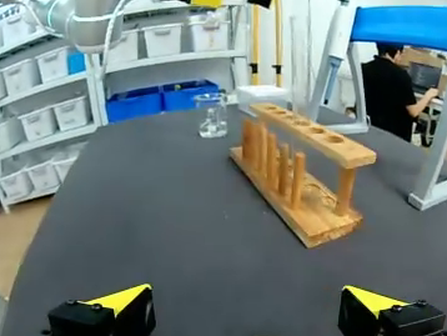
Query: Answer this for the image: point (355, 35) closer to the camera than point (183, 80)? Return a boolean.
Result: true
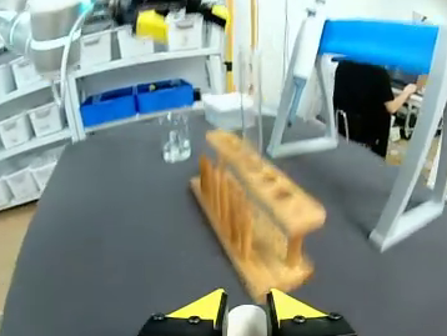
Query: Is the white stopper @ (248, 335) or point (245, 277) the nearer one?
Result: the white stopper @ (248, 335)
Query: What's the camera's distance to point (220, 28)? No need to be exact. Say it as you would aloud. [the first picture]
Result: one hundred seventy-six centimetres
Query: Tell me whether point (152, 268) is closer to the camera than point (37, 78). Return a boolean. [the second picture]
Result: true
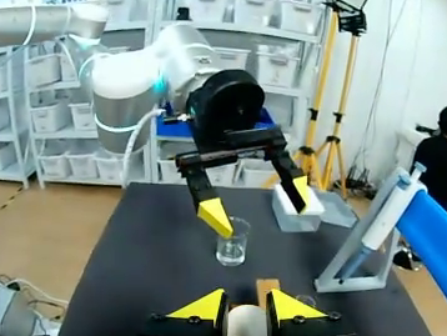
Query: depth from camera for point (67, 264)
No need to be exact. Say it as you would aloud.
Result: one hundred thirty-seven centimetres
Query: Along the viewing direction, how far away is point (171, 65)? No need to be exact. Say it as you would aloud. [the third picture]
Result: thirty-six centimetres
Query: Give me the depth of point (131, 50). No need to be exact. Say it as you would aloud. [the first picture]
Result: one hundred seventy-three centimetres
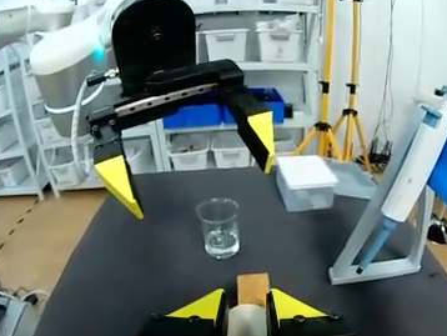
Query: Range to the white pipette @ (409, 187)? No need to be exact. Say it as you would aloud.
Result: twenty centimetres
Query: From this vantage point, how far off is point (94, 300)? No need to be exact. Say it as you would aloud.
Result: thirty-five centimetres
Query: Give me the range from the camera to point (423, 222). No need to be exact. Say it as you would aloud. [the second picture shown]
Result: twenty-nine centimetres
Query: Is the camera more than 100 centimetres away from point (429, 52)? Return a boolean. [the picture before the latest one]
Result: true
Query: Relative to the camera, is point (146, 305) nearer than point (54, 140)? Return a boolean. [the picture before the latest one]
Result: true
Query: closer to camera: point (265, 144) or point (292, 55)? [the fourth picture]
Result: point (265, 144)
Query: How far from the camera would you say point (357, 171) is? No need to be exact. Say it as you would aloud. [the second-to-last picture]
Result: two hundred fifty-nine centimetres
